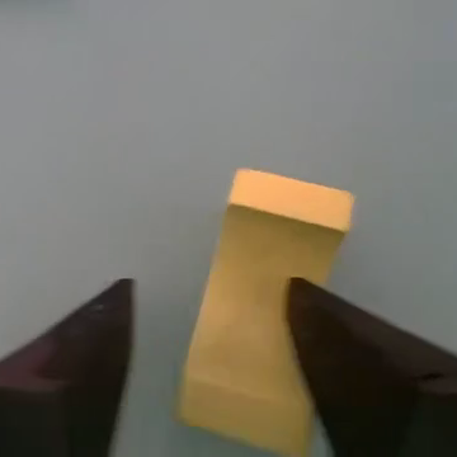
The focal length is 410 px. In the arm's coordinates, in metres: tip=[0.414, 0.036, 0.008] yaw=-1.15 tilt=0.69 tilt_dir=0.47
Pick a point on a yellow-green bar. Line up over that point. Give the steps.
Yellow-green bar: at (263, 316)
Going straight down, the gripper lands at: (210, 304)
Offset right in the picture ≈ 0.012 m
Offset up in the picture ≈ -0.004 m
Picture right, in the arm's axes = (cos(yaw), sin(yaw)) = (cos(-1.15), sin(-1.15)) = (0.408, -0.913)
Picture up, in the arm's axes = (-sin(yaw), cos(yaw)) = (0.913, 0.408)
Move = offset right × picture right + offset up × picture up = 0.012 × (0.408, -0.913) + (-0.004) × (0.913, 0.408) = (0.001, -0.013) m
Target = tip + move = (0.414, 0.036) + (0.001, -0.013) = (0.415, 0.023) m
Distance to move = √(0.001² + (-0.013)²) = 0.013 m
Lined up before moving (within 0.02 m)? 0.013 < 0.02, so yes
